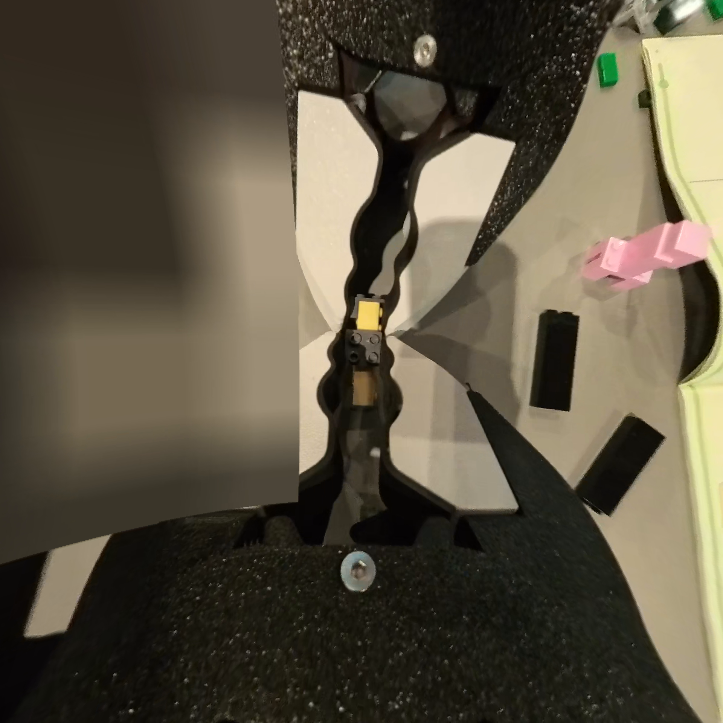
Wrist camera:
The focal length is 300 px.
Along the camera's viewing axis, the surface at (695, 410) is 155 millimetres out.
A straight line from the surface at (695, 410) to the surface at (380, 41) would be 213 millimetres long.
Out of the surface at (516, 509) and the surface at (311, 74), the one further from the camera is the surface at (311, 74).
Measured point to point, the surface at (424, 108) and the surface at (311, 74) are 44 millimetres apart.
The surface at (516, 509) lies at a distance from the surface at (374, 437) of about 100 millimetres.
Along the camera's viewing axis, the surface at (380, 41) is 78 millimetres out.
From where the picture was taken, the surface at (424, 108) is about 109 millimetres away.
